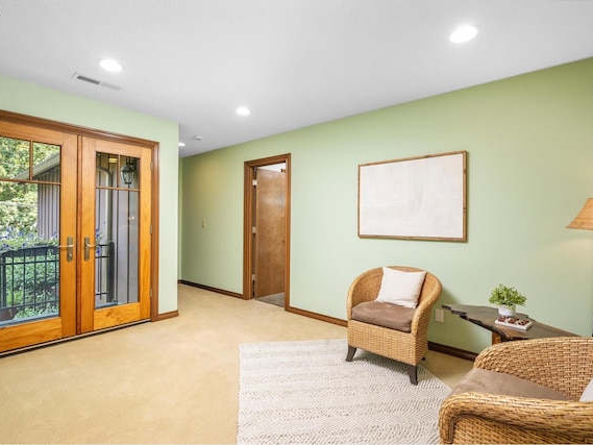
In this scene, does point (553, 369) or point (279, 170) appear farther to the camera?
point (279, 170)

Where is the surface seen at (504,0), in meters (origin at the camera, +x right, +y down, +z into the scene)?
(1.17, -1.25, 1.84)

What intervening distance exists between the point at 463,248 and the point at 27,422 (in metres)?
3.51

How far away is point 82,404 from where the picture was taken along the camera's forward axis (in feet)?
6.77

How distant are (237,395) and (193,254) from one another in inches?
159

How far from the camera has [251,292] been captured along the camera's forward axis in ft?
16.6

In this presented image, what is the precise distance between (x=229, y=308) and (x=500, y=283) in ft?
10.7

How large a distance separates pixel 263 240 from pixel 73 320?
108 inches

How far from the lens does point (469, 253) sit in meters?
2.99

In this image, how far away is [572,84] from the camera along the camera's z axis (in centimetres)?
254

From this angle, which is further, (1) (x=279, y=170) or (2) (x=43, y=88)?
(1) (x=279, y=170)

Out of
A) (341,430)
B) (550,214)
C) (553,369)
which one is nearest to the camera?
(553,369)

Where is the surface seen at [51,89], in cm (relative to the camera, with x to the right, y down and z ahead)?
(-236, -128, 299)

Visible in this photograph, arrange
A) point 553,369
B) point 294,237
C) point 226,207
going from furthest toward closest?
point 226,207, point 294,237, point 553,369

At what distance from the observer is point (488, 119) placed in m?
2.89

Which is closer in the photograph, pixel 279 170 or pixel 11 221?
pixel 11 221

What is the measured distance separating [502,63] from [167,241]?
12.6 ft

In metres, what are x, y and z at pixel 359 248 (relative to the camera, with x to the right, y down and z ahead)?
(0.73, 0.31, 3.76)

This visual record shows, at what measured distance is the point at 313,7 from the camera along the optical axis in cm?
187

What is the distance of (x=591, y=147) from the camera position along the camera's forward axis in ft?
8.13

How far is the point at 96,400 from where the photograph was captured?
2.12 meters

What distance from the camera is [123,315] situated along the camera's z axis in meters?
3.56

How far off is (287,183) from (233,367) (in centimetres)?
256
